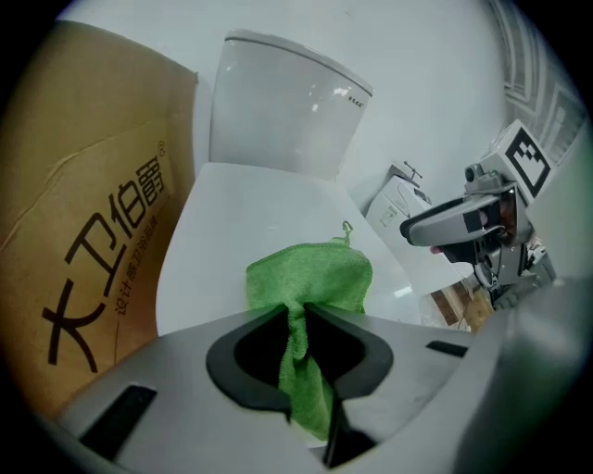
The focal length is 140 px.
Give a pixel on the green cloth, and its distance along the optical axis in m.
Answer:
(310,273), 0.116 m

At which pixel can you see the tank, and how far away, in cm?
[278, 110], 24.2 cm

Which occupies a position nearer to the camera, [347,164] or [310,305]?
[310,305]

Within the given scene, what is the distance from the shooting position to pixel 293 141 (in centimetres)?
30.1

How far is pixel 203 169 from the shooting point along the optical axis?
226 millimetres

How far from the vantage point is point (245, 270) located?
0.147 meters

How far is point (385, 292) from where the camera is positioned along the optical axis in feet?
0.664

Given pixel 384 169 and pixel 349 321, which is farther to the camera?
pixel 384 169

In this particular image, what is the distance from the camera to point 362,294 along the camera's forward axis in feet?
0.395

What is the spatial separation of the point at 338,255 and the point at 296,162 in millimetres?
311

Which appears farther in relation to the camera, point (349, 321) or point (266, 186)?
point (266, 186)

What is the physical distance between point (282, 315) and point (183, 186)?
1.578ft

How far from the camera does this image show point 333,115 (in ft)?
0.892

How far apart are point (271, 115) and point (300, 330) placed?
1.239ft

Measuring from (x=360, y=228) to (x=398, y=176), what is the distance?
2.278 ft

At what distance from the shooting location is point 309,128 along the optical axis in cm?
28.6

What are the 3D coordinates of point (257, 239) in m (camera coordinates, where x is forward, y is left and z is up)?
(0.180, 0.051, -0.003)

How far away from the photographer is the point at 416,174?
2.350 ft

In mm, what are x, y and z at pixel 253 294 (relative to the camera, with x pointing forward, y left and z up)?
(118, 39, -52)
